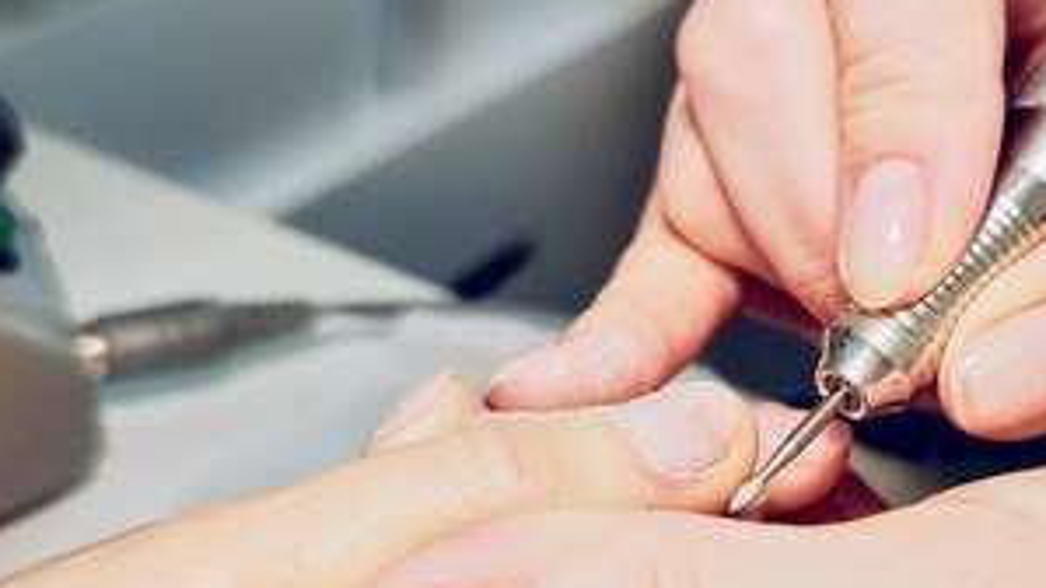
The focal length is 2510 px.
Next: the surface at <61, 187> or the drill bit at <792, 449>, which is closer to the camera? drill bit at <792, 449>
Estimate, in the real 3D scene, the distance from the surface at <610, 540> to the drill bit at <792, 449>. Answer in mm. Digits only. 31
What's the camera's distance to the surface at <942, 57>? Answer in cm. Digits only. 26.1
